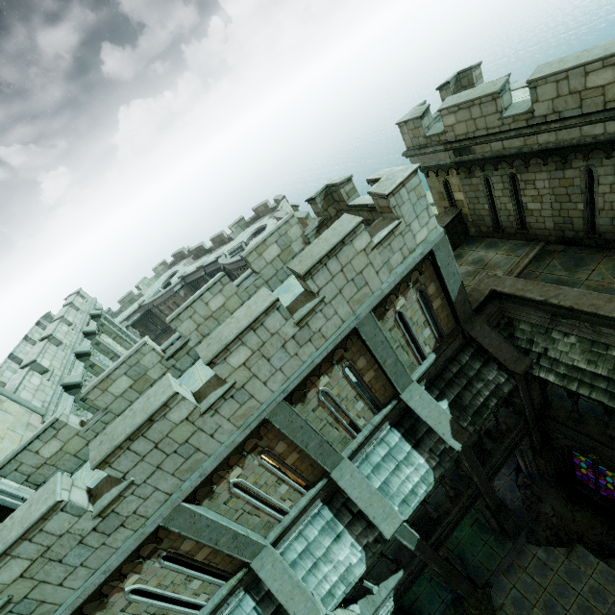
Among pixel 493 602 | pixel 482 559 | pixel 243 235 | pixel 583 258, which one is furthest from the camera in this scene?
pixel 243 235

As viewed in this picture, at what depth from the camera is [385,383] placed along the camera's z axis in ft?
31.7

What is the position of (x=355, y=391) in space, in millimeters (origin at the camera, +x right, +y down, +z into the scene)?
(1405, 2484, 9086)

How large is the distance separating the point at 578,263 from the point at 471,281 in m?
3.33

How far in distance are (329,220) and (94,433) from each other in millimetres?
9828

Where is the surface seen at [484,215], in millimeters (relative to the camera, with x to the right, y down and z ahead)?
(7581, -3924, 13148)

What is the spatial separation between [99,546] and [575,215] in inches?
635

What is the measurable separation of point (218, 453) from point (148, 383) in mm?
3678

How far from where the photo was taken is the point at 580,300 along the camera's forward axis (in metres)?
8.95

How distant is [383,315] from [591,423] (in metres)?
8.67

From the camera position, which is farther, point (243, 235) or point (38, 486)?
point (243, 235)

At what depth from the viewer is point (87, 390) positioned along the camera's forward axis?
8.58 m

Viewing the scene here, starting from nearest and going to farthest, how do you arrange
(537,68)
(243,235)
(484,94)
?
(537,68) → (484,94) → (243,235)

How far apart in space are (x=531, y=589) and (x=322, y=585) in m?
10.5

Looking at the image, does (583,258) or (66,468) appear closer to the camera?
(66,468)

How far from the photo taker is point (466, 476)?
11.4 metres

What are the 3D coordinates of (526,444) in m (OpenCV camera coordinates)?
(9.31, 5.83, 13.10)

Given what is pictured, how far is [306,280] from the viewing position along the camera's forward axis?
704cm

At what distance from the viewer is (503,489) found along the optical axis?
1555 centimetres

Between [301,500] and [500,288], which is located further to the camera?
[500,288]

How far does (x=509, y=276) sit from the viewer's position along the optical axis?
38.3 ft

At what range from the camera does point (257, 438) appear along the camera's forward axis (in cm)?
775

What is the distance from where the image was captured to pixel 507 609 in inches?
506
